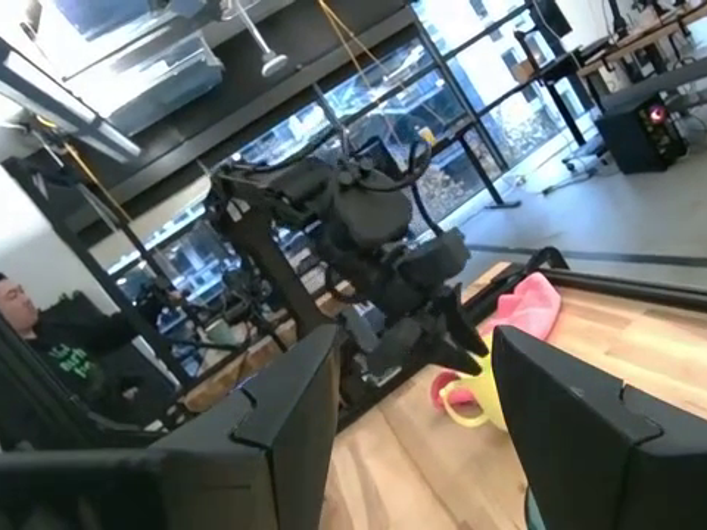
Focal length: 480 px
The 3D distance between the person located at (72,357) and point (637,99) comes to 3.70 metres.
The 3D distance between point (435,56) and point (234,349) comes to 3.58 metres.
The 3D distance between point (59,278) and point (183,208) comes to 1.27 metres.
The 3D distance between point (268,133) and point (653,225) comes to 3.27 metres.
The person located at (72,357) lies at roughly 1.99 metres from the camera.
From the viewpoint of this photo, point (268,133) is 4.49 metres away.
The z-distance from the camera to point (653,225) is 2.58 metres.
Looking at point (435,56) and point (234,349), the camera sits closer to point (234,349).
